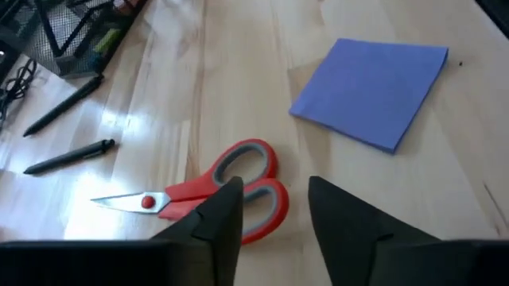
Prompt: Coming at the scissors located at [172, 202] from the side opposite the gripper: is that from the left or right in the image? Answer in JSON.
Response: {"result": "left"}

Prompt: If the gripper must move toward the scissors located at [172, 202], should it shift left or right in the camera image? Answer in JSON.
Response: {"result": "left"}

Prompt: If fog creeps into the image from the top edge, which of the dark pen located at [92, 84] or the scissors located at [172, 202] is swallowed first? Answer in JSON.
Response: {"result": "the dark pen"}

